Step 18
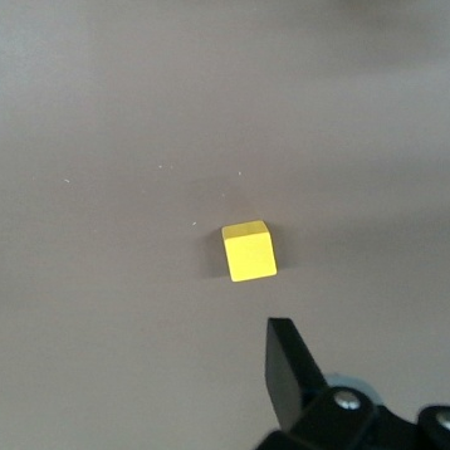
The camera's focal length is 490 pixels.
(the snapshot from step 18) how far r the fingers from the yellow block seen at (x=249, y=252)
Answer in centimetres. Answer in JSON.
{"estimate_cm": 37.5}
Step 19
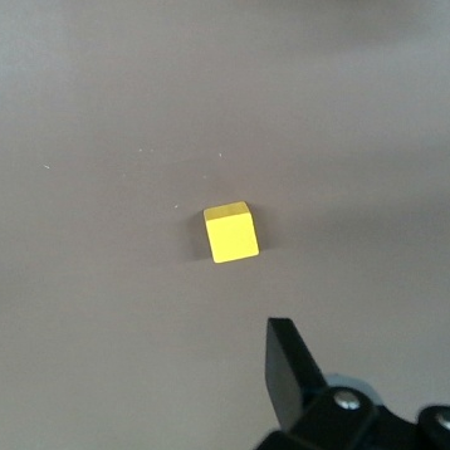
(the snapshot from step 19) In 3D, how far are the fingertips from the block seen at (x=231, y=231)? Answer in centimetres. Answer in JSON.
{"estimate_cm": 36.7}
